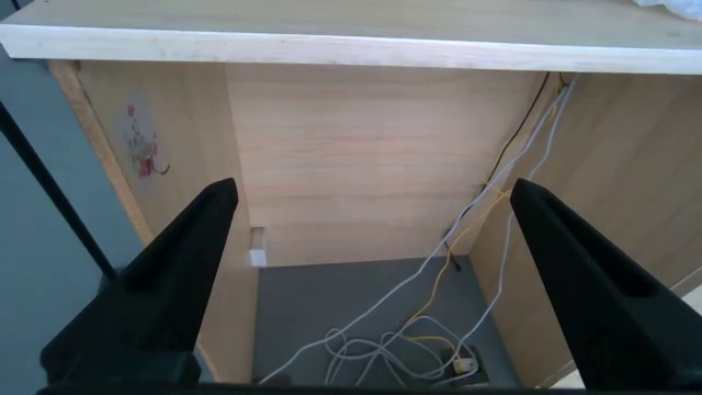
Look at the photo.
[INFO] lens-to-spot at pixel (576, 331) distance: 3.8 inches.
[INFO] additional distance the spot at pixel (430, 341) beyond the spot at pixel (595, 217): 11.9 inches.
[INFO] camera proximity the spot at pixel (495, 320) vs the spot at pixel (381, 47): The spot at pixel (381, 47).
